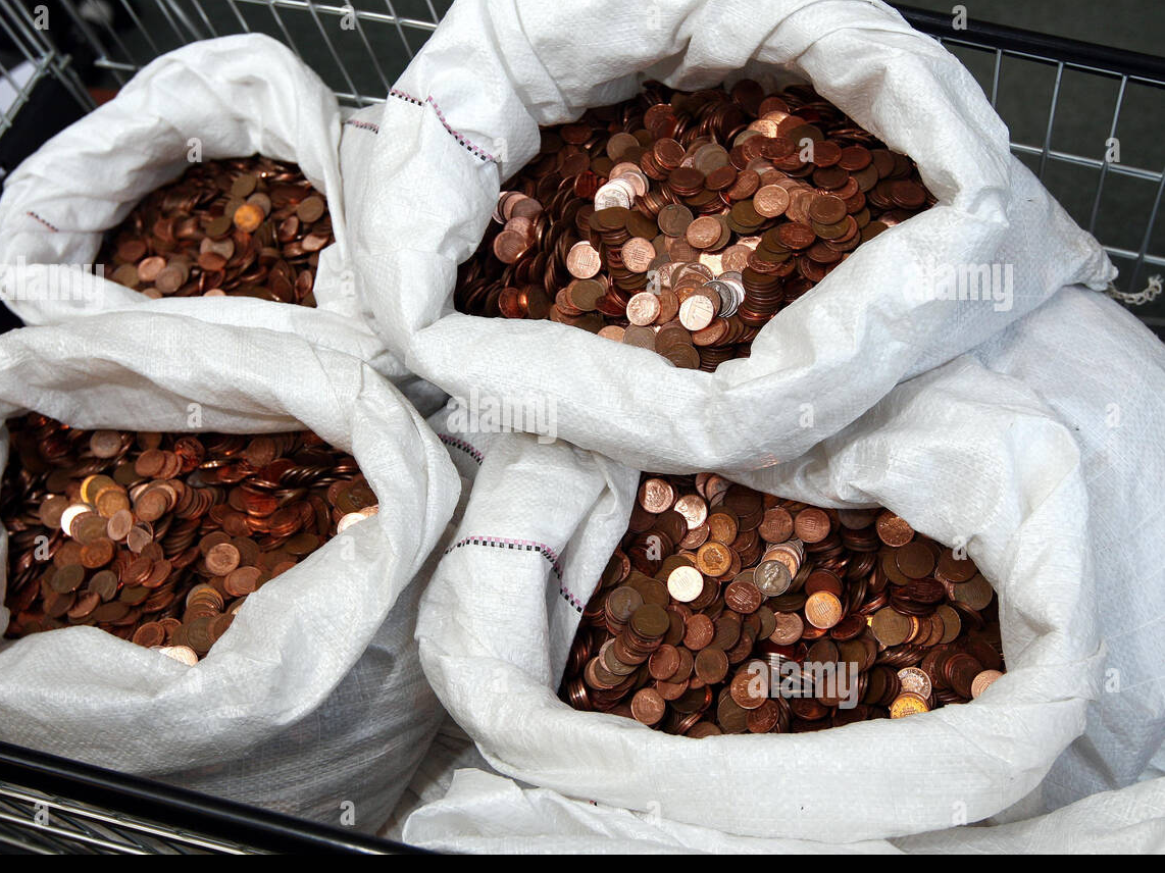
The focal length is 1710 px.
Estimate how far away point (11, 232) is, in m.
1.041
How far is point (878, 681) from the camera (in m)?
0.853
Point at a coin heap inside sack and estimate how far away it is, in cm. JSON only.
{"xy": [687, 219], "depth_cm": 92.6}
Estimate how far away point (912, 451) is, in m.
0.827
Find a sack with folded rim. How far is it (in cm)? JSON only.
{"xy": [825, 774], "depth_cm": 76.7}
